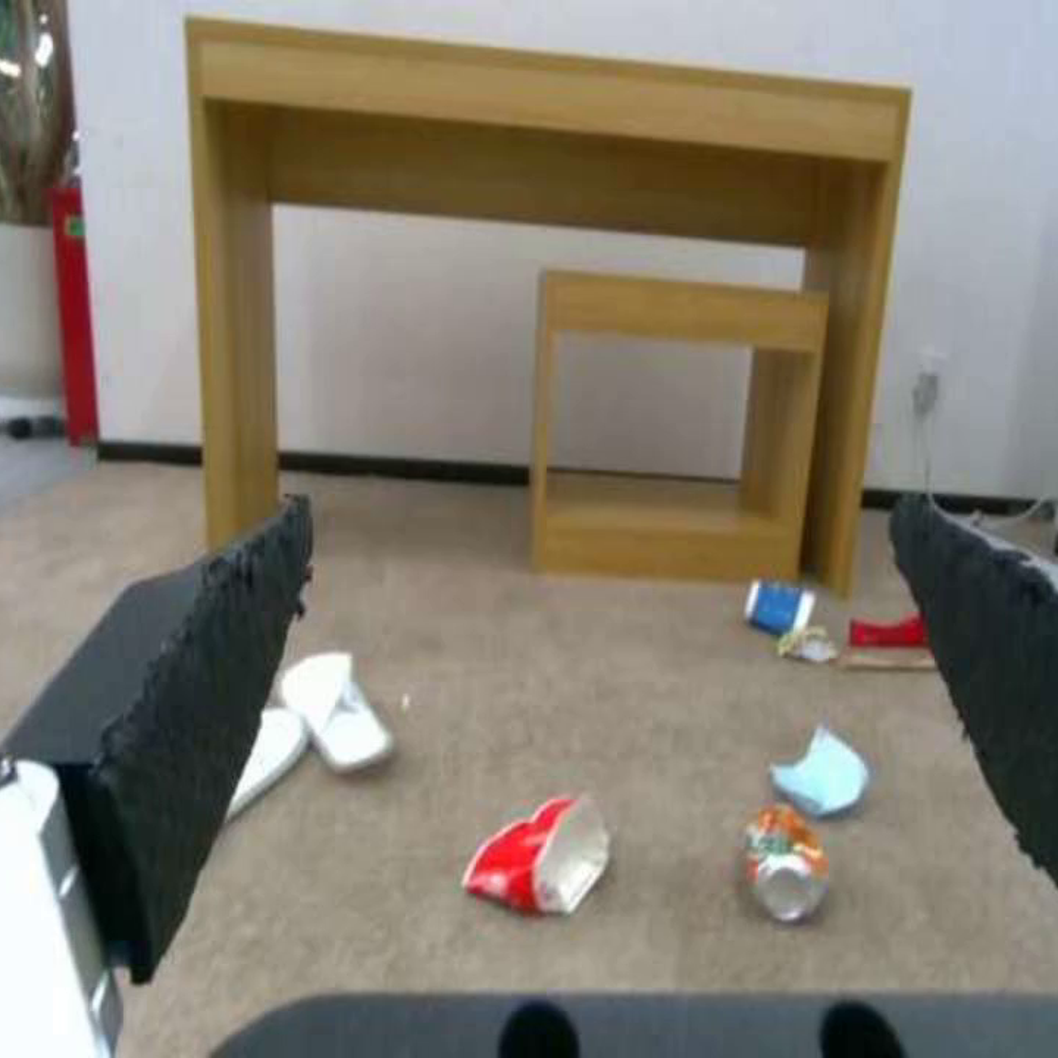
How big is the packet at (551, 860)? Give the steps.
Physical size ≈ 13.3 cm
Edge pixels: (489, 900), (606, 827)
Apparent size = sqrt((606 - 489)^2 + (900 - 827)^2) = 138 px
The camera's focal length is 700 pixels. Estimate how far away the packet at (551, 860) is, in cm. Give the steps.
Distance = focal length * physical size / apparent size = 700 * 13.3 / 138 = 67.5 cm
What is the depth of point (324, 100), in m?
1.259
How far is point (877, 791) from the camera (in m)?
0.905
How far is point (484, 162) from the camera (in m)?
1.607
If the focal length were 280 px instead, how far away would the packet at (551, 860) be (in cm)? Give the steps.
Distance = focal length * physical size / apparent size = 280 * 13.3 / 138 = 27.0 cm
